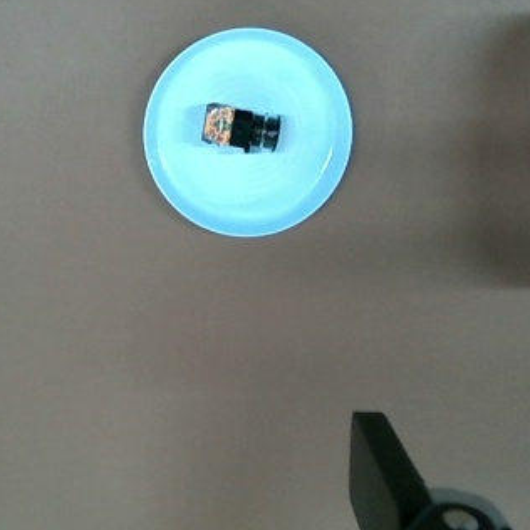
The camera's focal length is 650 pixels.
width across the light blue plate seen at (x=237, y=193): 0.185 m
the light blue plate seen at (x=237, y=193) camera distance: 0.603 m
